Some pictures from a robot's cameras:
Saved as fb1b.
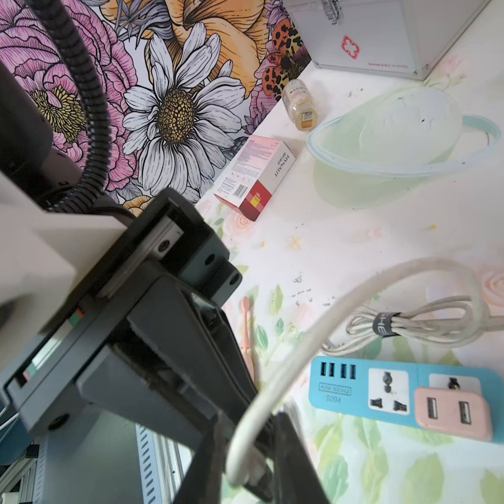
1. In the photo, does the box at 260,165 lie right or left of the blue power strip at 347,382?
left
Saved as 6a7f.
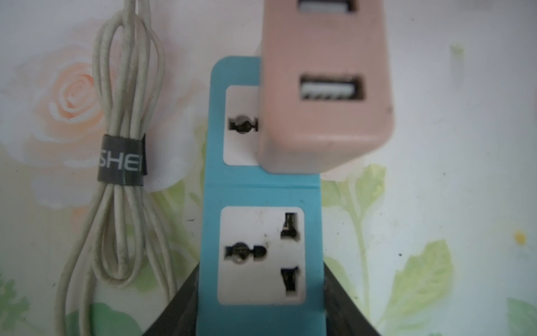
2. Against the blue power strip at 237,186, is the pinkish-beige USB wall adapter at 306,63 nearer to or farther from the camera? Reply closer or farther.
closer
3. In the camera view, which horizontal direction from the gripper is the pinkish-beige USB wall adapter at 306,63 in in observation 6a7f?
right
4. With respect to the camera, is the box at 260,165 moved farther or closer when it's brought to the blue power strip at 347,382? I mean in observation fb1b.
closer
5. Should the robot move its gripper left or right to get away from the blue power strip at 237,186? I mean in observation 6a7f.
right
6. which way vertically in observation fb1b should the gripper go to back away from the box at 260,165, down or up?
down
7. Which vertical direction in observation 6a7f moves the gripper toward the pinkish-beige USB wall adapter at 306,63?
up
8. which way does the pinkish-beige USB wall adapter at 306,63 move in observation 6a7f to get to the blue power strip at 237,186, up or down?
down
